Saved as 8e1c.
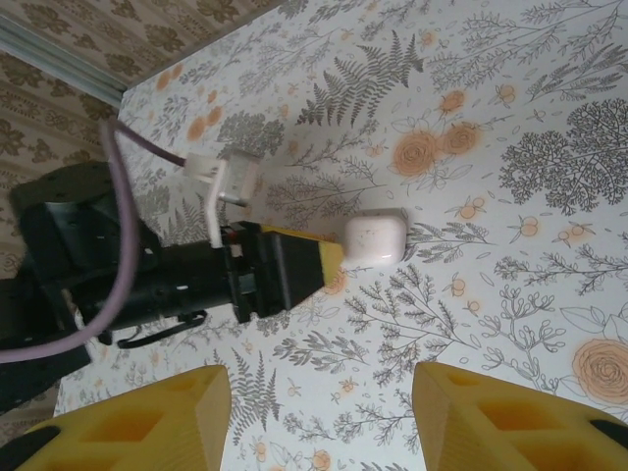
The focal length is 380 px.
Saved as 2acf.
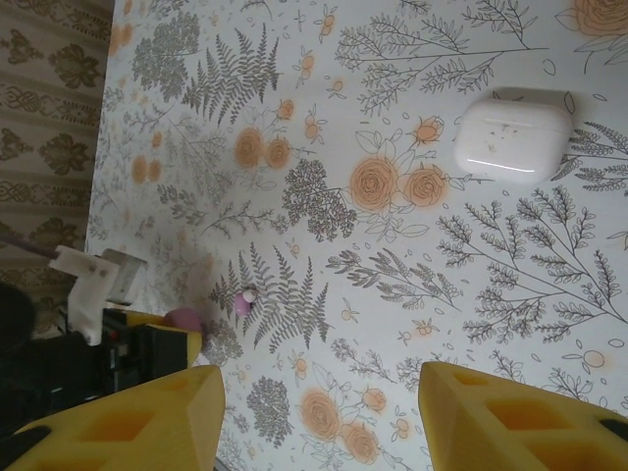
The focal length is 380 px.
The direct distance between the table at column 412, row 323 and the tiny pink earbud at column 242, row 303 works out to 16.7 centimeters.
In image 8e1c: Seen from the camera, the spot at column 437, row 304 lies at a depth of 31.1 centimeters.
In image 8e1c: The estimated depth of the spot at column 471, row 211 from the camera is 31.3 centimeters.
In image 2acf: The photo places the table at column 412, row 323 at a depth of 26.9 centimeters.
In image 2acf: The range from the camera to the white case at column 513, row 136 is 21.1 centimeters.
